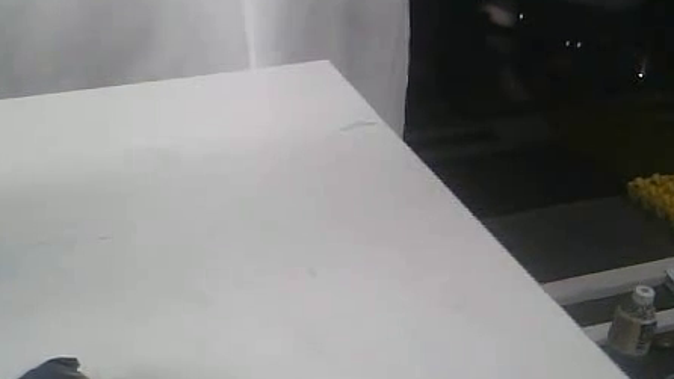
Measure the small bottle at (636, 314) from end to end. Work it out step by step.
True size ≈ 9.8 cm
Edges: (625, 354), (645, 286)
Size in pixels = √((645 - 625)² + (354 - 286)²) = 71 px
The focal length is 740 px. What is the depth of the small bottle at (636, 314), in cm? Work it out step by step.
Depth = focal length × true size / size in pixels = 740 × 9.8 / 71 = 102.1 cm
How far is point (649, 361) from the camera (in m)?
1.060
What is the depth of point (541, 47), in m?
1.776
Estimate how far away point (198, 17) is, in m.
0.730
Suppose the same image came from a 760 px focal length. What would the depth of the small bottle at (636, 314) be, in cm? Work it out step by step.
Depth = focal length × true size / size in pixels = 760 × 9.8 / 71 = 104.9 cm
